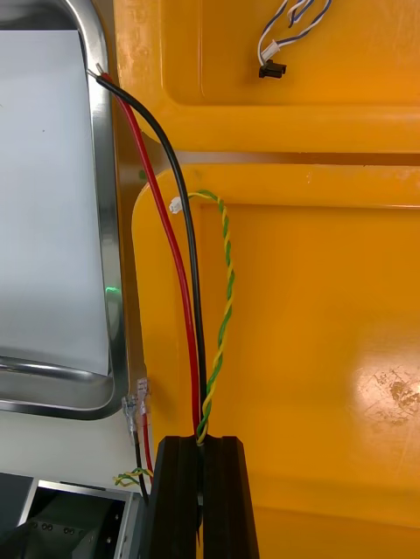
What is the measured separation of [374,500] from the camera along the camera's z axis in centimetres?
27.5

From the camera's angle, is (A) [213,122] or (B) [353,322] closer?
(A) [213,122]

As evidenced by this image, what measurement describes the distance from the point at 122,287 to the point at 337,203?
0.123 meters

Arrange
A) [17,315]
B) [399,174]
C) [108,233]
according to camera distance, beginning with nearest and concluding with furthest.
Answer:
1. [399,174]
2. [108,233]
3. [17,315]

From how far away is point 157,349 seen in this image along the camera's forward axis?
0.165 meters

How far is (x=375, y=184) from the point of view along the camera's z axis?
123mm

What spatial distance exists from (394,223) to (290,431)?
166 mm

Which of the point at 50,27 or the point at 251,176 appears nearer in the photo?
the point at 251,176

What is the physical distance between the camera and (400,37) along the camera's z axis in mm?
158

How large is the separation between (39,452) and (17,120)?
27.5 centimetres

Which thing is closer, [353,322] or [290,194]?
[290,194]

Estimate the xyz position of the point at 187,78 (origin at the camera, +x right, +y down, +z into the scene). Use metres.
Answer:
(-0.007, -0.091, 0.155)

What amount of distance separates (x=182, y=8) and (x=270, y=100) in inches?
2.35

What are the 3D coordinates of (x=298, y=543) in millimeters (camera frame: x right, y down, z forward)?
(77, 213, 274)

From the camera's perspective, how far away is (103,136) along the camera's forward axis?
165 millimetres

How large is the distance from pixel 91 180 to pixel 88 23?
0.077 m

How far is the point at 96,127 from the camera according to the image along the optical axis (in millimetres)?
164

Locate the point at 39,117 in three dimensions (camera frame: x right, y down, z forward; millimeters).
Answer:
(-91, -90, 190)

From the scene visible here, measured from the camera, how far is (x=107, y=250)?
0.189m

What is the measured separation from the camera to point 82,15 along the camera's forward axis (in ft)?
0.483

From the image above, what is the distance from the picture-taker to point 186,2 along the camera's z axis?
0.145 m

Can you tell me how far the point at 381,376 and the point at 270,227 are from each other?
5.02 inches

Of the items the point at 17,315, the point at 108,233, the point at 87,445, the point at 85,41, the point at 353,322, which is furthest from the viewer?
the point at 87,445
